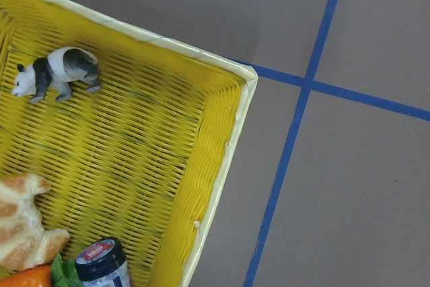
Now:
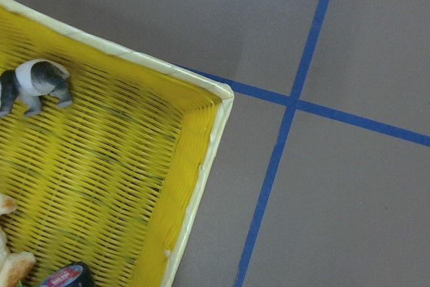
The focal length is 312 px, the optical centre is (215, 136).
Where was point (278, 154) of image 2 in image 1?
[294, 133]
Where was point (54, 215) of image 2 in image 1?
[85, 194]
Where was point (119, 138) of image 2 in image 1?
[145, 121]
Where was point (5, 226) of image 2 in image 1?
[39, 206]
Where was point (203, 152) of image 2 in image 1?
[229, 131]
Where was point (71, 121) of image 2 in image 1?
[99, 105]
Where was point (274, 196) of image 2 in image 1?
[290, 172]
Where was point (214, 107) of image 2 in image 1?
[238, 88]
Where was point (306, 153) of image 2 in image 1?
[320, 131]
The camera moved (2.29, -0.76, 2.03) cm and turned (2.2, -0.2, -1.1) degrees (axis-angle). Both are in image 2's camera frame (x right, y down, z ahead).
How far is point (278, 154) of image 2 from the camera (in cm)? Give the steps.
Match in image 1: (294, 133)
Lens distortion: small
With the camera's turn undone = (294, 133) rotated by (-2.2, 0.2, 1.1) degrees = (295, 147)
Shift in x = 295 - 278 = 17 px
Pixels from centre = 295 - 215 = 80 px
Depth = (focal length · move right - pixels from centre · move ahead) / shift = (312 · 2.29 - 80 · 2.03) / 17 = (714.48 - 162.4) / 17 = 552.08 / 17 = 32.5 cm
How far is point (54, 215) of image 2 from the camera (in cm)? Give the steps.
Match in image 1: (85, 194)
Lens distortion: small
With the camera's turn undone = (85, 194) rotated by (-2.2, 0.2, 1.1) degrees = (84, 204)
Shift in x = 84 - 54 = 30 px
Pixels from centre = 84 - 215 = -131 px
Depth = (focal length · move right - pixels from centre · move ahead) / shift = (312 · 2.29 - (-131) · 2.03) / 30 = (714.48 - (-265.93)) / 30 = 980.41 / 30 = 32.7 cm
